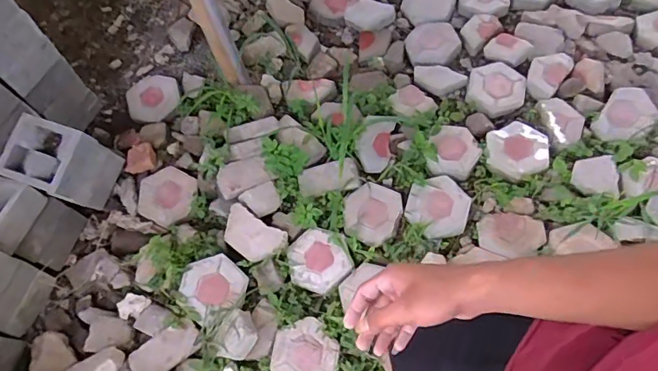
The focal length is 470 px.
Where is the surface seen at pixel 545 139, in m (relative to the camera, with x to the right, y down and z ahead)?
(0.755, -0.161, 1.635)

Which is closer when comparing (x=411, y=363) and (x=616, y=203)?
(x=411, y=363)

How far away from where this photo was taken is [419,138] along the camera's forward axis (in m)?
1.643

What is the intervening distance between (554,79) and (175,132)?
4.605 ft

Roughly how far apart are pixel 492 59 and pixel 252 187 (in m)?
1.024

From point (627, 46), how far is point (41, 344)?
2.258 m

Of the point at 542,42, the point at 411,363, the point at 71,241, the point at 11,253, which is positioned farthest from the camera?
the point at 542,42

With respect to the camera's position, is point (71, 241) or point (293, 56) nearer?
point (71, 241)

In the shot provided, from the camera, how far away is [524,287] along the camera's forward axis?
1.379 ft

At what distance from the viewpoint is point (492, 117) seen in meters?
1.691

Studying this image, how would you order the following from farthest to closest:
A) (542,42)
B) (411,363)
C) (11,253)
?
1. (542,42)
2. (11,253)
3. (411,363)

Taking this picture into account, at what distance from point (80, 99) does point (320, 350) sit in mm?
1197

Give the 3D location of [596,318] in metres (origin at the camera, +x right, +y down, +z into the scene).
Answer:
(0.236, 0.117, 0.414)

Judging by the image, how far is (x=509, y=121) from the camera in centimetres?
165.9

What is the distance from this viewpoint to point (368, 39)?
6.114 ft

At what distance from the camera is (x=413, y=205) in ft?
5.100

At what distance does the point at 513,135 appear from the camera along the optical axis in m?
1.602

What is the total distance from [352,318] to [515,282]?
0.179m

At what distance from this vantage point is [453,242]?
1.527 m

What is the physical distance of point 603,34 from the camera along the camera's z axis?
1.799m

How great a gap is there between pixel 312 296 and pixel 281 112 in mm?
682

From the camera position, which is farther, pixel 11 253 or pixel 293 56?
pixel 293 56

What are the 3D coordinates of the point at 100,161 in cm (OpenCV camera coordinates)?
(-72.2, -7.7, 148.6)
